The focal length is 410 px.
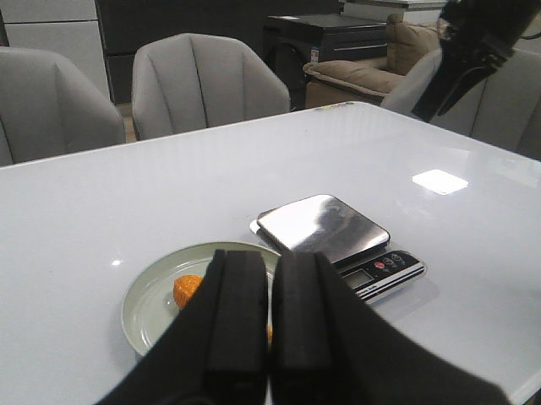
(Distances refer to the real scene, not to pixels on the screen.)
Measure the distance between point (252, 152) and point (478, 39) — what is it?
552 millimetres

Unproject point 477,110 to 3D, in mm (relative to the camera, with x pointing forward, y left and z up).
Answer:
(1199, -591, 210)

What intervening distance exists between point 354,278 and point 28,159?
0.928m

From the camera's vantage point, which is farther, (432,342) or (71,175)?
(71,175)

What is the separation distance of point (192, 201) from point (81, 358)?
1.030 feet

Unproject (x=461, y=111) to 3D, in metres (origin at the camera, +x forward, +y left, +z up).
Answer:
(1.199, -0.548, 0.207)

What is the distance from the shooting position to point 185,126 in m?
1.248

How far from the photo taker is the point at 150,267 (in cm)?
48.4

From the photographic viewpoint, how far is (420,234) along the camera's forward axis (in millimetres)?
603

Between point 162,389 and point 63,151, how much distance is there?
1.137 metres

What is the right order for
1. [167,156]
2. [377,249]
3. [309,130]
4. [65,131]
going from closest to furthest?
[377,249] < [167,156] < [309,130] < [65,131]

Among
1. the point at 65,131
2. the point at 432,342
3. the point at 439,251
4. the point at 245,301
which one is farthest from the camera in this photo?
the point at 65,131

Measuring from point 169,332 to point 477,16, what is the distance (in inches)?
15.73

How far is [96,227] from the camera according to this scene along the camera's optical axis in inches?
24.05

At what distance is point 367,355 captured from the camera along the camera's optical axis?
0.069 m

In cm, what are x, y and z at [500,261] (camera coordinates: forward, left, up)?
(55.1, -30.3, -10.2)

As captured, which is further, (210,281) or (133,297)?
(133,297)

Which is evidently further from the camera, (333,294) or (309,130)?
(309,130)

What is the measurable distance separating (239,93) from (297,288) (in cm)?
124.1

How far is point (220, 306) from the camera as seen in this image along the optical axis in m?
0.087

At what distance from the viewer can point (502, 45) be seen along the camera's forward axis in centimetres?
37.5

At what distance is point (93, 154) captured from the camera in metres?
0.844

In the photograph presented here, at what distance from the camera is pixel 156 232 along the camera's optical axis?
0.601m
